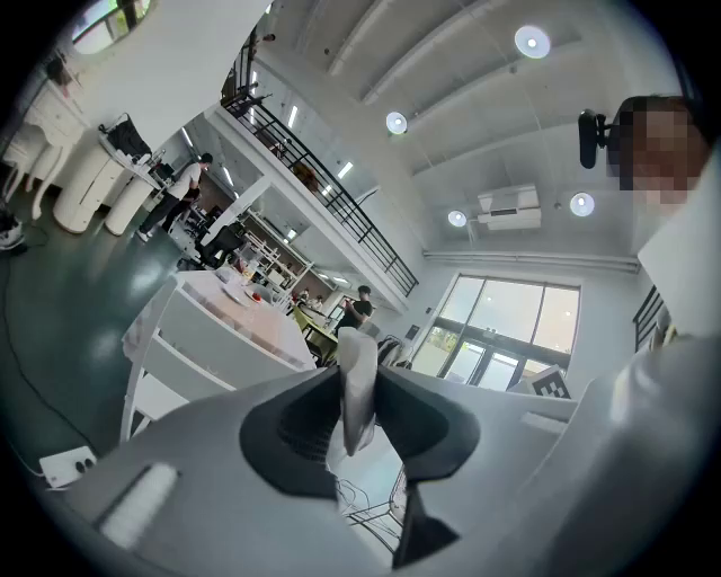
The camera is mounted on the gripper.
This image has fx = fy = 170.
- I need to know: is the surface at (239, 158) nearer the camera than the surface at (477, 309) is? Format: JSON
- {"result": true}
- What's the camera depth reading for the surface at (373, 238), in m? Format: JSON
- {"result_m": 4.79}
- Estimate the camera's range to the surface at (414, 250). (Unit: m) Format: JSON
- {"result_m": 5.64}
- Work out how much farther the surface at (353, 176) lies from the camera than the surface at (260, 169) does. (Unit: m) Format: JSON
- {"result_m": 1.63}
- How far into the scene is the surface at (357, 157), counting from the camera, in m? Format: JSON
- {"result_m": 4.08}
